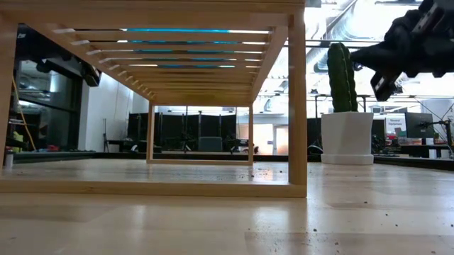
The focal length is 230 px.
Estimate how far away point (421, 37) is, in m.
0.351
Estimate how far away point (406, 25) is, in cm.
39.4
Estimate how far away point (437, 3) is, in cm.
30.2
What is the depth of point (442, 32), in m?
0.314
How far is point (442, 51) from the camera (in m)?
0.352
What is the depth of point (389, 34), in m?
0.432
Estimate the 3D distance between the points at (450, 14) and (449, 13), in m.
0.003
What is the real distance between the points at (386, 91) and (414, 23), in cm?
11.6
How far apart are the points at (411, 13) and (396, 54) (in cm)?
9.6
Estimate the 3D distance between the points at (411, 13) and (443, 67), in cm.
10.4
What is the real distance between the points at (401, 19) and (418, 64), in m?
0.092
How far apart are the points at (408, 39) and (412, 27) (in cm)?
5.3
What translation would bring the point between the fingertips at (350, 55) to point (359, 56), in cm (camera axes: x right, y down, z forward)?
0.8, 0.4, -1.1
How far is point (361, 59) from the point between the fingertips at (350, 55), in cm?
1.8
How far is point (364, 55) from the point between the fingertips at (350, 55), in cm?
2.1
